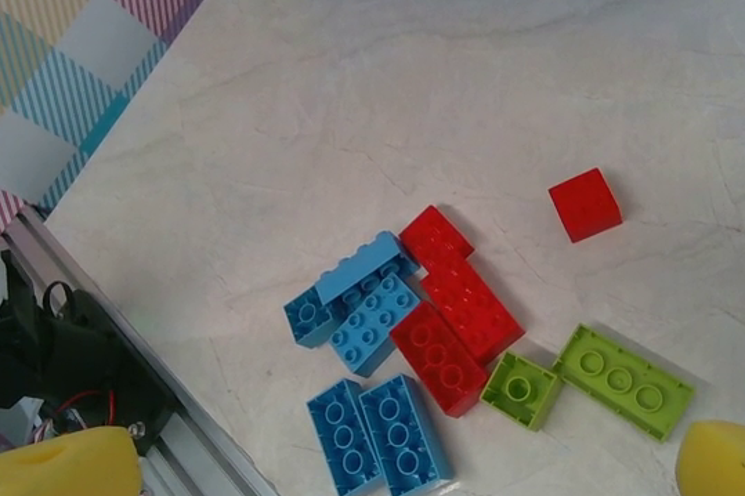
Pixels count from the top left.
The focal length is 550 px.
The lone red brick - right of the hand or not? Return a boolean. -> true
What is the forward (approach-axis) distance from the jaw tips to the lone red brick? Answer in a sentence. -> For the fingertips to be even with the lone red brick, the arm must advance 0.226 metres.
